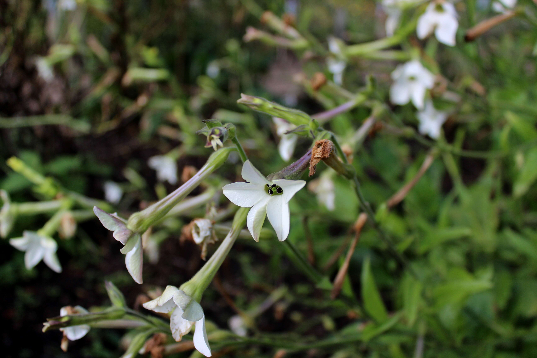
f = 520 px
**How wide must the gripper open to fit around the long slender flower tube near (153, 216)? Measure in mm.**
About 7 millimetres.

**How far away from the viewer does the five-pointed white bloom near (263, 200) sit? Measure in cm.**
About 20.9 centimetres.

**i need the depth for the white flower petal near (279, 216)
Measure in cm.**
About 20.5 centimetres.

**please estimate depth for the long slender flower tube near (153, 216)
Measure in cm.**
About 22.5 centimetres.

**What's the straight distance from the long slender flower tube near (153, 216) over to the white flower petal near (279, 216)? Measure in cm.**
About 5.8 centimetres.

